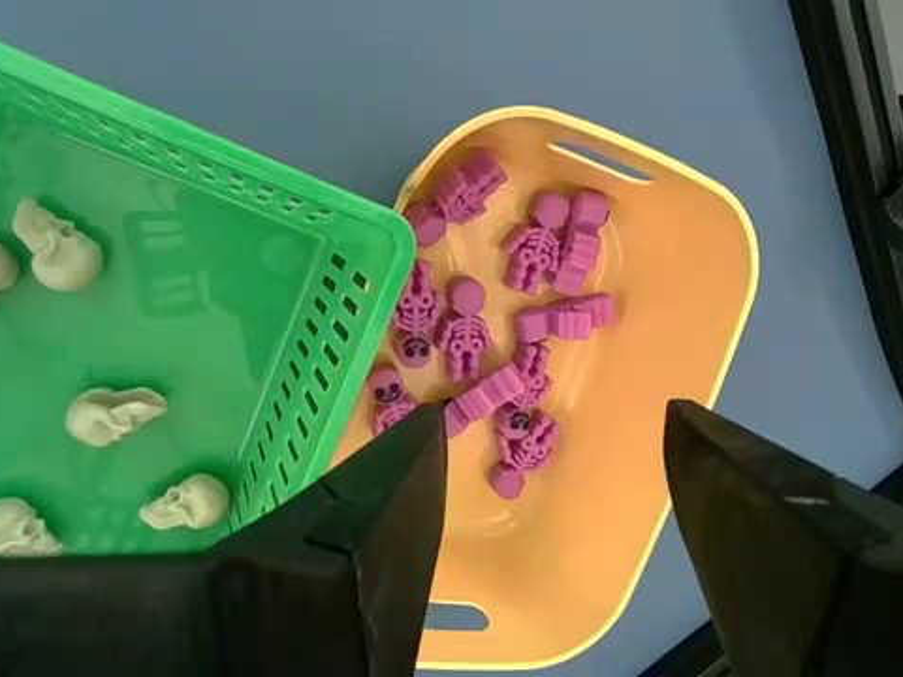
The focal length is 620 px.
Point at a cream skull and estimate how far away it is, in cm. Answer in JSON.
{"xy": [190, 506], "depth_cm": 18.3}
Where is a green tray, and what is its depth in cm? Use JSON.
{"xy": [228, 316], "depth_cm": 18.5}
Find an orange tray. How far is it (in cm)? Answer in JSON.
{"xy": [542, 551], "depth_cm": 22.2}
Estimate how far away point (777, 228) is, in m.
0.246
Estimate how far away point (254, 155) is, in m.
0.126
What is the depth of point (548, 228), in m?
0.201
